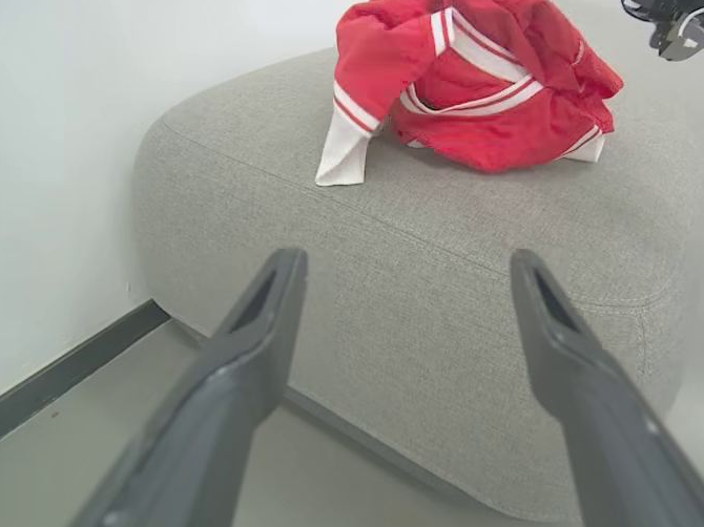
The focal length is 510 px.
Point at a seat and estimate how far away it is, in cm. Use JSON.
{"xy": [442, 255], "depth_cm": 39.6}
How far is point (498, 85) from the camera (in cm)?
40.8
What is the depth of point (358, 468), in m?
0.580
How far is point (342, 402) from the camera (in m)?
0.493
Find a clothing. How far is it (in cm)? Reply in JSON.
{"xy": [475, 57], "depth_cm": 39.8}
